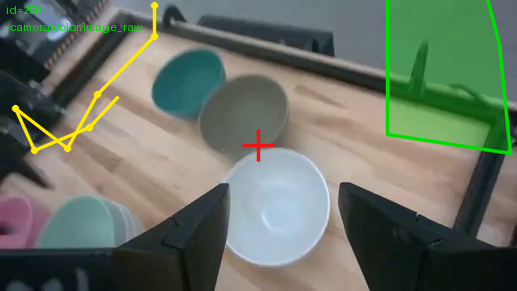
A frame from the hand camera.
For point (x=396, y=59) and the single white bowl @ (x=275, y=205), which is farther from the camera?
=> point (x=396, y=59)
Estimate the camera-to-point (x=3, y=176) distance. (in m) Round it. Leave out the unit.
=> 0.63
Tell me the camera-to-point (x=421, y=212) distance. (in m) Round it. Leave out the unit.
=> 0.35
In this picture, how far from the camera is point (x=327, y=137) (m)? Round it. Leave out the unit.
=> 0.43
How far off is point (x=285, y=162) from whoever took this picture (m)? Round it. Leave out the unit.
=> 0.37
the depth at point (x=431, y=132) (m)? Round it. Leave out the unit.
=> 0.39
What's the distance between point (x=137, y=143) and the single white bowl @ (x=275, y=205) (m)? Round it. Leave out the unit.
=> 0.34
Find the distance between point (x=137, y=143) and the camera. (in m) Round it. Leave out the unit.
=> 0.55
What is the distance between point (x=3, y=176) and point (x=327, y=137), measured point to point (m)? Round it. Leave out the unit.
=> 0.76
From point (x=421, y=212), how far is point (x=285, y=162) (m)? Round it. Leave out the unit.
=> 0.19
